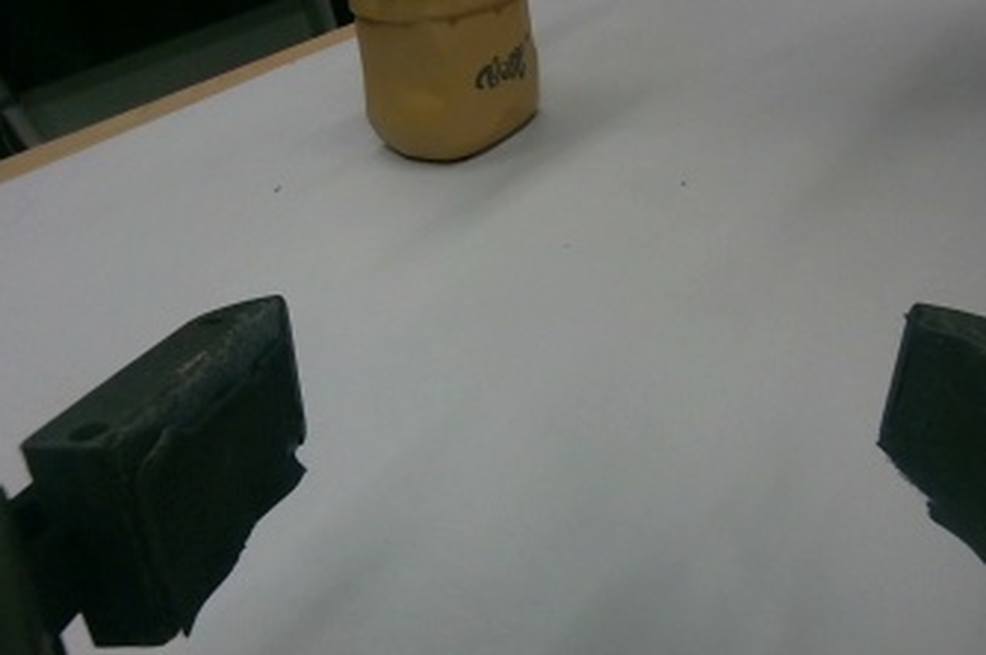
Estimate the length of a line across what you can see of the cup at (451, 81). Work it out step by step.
Physical size: about 7.9 cm
Edge pixels: (364, 81), (538, 81)
Apparent size = 538 - 364 = 174 px
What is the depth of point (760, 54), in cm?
35.4
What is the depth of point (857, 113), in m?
0.292
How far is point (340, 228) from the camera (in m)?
0.263
